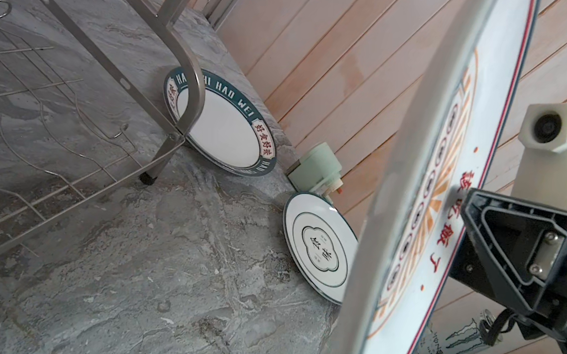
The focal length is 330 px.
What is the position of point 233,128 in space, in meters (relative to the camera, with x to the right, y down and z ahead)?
(-0.080, -0.075, 0.594)

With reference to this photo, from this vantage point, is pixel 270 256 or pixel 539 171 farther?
pixel 270 256

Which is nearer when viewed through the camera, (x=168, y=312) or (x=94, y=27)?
(x=168, y=312)

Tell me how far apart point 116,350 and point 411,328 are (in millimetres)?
256

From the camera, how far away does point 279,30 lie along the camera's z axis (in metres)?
0.756

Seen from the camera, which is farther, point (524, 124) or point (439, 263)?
point (524, 124)

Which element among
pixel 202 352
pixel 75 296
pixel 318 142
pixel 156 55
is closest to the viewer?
pixel 75 296

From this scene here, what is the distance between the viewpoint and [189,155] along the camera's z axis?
0.494 meters

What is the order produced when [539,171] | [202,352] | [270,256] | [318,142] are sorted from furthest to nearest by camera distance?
[318,142], [270,256], [202,352], [539,171]

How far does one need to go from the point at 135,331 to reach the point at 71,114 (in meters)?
0.233

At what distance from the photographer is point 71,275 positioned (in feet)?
1.034

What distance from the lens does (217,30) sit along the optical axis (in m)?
0.824

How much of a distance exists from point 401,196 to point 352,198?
69.2cm

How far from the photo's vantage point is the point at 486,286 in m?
0.203

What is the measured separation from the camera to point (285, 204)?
0.537 metres

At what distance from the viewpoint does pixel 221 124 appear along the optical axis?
58.0cm

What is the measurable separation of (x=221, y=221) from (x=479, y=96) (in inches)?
14.96

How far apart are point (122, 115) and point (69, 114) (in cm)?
5.8

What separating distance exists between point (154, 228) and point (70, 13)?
30.5 centimetres

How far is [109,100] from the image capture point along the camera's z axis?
0.457m

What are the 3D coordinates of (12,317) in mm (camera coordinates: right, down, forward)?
(-194, 97, 275)

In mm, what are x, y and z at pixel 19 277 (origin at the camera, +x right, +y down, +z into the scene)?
(-200, 74, 293)

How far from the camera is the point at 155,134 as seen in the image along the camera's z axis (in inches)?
18.70
